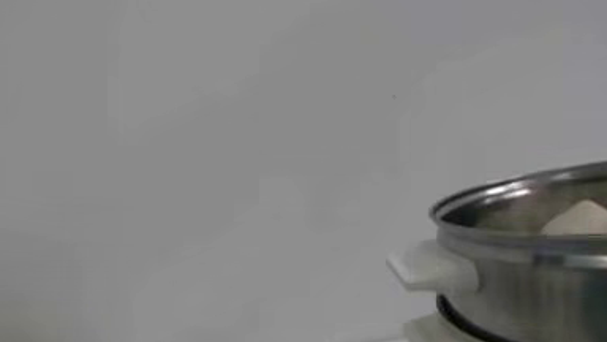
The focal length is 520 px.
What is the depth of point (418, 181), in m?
0.682
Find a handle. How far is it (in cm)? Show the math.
Position in the image: (429, 268)
Endpoints: (389, 266), (475, 266)
Size in pixels = 475 - 389 = 86 px
Real size ≈ 5.8 cm
Depth = focal length * real size / size in pixels = 520 * 5.8 / 86 = 35.1 cm
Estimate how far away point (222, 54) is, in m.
0.652
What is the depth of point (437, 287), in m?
0.324
